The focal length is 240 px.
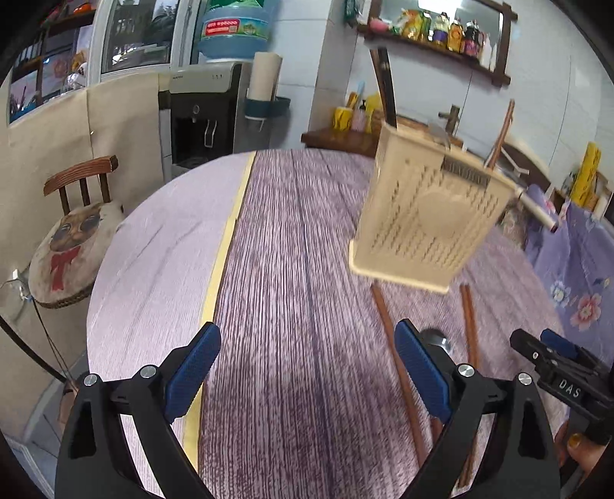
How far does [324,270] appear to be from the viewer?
0.25 metres

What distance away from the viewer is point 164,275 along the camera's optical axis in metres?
0.20

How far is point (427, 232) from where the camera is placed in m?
0.20

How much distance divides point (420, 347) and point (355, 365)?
0.336 ft

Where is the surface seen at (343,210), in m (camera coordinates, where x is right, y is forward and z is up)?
(0.055, 0.352, 0.072)

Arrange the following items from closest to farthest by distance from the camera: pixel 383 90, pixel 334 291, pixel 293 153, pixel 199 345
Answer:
pixel 199 345
pixel 383 90
pixel 334 291
pixel 293 153

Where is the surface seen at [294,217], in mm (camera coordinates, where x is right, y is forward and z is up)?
(-17, 316, 54)

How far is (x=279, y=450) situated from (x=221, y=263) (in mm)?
181

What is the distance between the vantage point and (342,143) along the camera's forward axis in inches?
28.84

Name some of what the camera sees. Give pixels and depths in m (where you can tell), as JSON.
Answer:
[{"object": "water dispenser", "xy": [203, 115]}, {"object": "cream plastic utensil holder", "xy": [430, 215], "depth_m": 0.190}, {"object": "dark chopstick", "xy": [386, 92], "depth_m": 0.161}, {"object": "cat cushion", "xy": [73, 238]}]

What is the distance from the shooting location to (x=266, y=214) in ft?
1.02

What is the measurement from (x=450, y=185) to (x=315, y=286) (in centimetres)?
15.8

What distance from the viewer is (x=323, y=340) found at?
187 millimetres

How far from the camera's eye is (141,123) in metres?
0.59

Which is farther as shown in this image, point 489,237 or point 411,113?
point 411,113

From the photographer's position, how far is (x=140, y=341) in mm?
149

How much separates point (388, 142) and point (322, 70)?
0.80 m

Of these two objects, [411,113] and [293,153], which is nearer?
[293,153]
